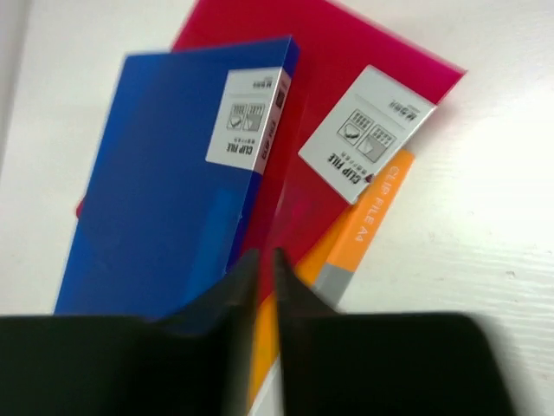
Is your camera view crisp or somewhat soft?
Somewhat soft and blurry
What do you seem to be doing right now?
Probably reaching to pick up a file
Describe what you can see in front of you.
A blue, a red and an orange clip file lie overlapping on a pale surface, with white labels on the blue and red ones. My dark gripper fingers reach in from the bottom of the view, blurred because they are close to the camera.
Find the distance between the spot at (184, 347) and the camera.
0.040 m.
